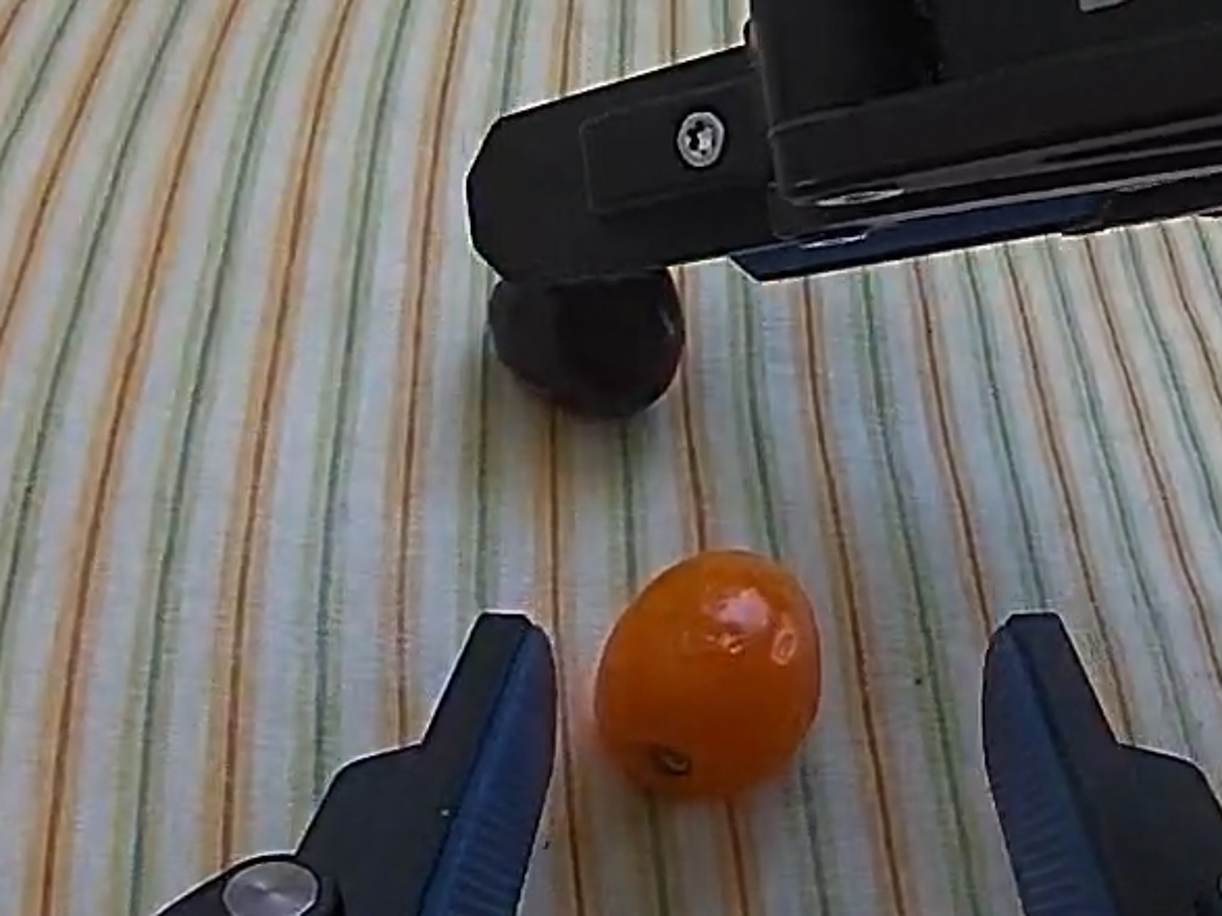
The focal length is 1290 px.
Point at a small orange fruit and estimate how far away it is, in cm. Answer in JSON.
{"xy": [704, 677], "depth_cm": 12.7}
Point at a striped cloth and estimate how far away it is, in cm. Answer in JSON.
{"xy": [5, 265], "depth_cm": 14.6}
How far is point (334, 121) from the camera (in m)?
0.18
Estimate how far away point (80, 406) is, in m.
0.14
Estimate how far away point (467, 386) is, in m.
0.16
